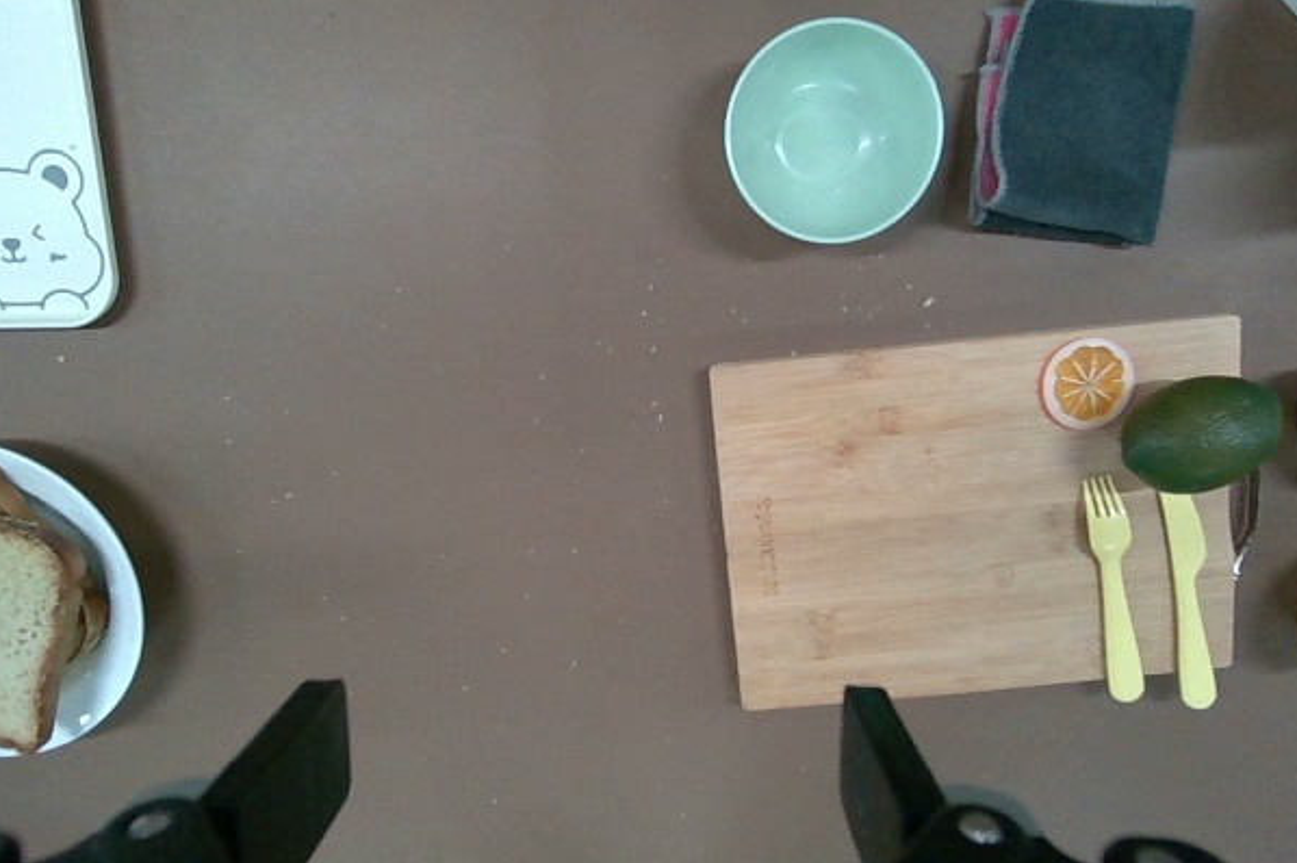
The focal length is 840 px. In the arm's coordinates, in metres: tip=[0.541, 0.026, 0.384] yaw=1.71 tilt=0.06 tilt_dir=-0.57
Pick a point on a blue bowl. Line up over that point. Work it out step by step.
Blue bowl: pixel (833, 120)
Where the gripper would land: (660, 394)
Gap right in the picture: about 0.105 m
Gap up in the picture: about 0.167 m
Picture right, in the arm's axes = (cos(yaw), sin(yaw)) = (cos(1.71), sin(1.71)) = (-0.139, 0.990)
Picture up, in the arm's axes = (-sin(yaw), cos(yaw)) = (-0.990, -0.139)
Move = gap right * picture right + gap up * picture up = 0.105 * (-0.139, 0.990) + 0.167 * (-0.990, -0.139) = (-0.180, 0.081) m
Target = tip + move = (0.541, 0.026) + (-0.180, 0.081) = (0.361, 0.107) m
Length of the move = sqrt((-0.180)^2 + 0.081^2) = 0.197 m
Already lined up (within 0.02 m)? 0.197 >= 0.02, so no
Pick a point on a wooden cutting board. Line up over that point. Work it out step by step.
Wooden cutting board: pixel (901, 484)
Where the gripper would land: (660, 394)
Gap right in the picture: about 0.153 m
Gap up in the picture: about -0.058 m
Picture right, in the arm's axes = (cos(yaw), sin(yaw)) = (cos(1.71), sin(1.71)) = (-0.139, 0.990)
Picture up, in the arm's axes = (-sin(yaw), cos(yaw)) = (-0.990, -0.139)
Move = gap right * picture right + gap up * picture up = 0.153 * (-0.139, 0.990) + (-0.058) * (-0.990, -0.139) = (0.036, 0.160) m
Target = tip + move = (0.541, 0.026) + (0.036, 0.160) = (0.577, 0.186) m
Length of the move = sqrt(0.036^2 + 0.160^2) = 0.164 m
Already lined up (within 0.02 m)? 0.164 >= 0.02, so no
